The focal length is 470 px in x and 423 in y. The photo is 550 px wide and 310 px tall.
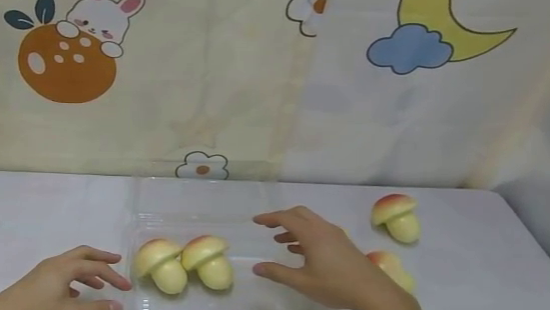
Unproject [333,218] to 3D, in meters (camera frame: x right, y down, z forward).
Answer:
(0.086, 0.108, 0.742)

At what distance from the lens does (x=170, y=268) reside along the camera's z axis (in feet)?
1.82

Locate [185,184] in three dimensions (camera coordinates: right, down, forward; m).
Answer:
(-0.149, 0.055, 0.759)

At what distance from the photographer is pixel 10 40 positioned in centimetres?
55.8

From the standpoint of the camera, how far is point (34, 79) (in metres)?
0.59

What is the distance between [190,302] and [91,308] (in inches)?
5.94

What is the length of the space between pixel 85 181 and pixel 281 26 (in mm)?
399

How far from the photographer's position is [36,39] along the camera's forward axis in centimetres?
55.4

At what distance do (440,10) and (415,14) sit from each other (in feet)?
0.09

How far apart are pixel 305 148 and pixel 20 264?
0.47 metres

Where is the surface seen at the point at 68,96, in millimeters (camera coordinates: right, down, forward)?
(-288, -93, 616)

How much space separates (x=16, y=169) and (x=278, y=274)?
48.9cm

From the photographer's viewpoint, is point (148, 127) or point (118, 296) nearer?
point (118, 296)

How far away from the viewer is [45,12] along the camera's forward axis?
535 millimetres

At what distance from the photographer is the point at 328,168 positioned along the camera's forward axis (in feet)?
2.64

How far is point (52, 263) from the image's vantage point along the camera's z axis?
441 mm

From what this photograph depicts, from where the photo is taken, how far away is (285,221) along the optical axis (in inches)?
19.96

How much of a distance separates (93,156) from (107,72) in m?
0.17

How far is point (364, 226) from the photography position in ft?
2.43
